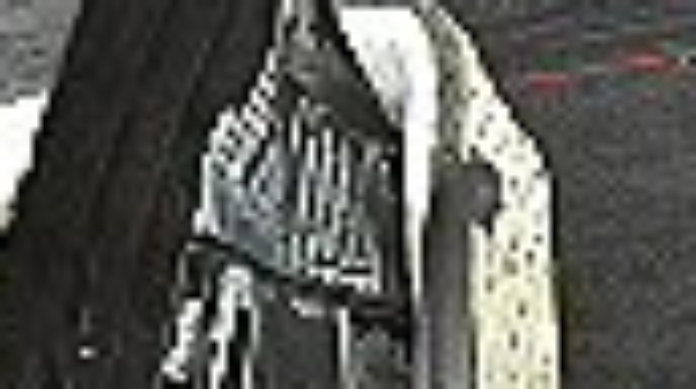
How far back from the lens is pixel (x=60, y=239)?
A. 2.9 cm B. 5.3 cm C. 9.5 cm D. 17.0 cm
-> D
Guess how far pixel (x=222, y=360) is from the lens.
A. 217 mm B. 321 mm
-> A
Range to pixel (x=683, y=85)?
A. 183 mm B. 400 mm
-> B
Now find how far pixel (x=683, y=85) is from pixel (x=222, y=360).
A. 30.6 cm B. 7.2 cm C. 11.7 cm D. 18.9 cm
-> A
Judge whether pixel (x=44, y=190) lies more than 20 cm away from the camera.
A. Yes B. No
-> B
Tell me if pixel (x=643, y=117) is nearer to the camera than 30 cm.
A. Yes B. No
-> B
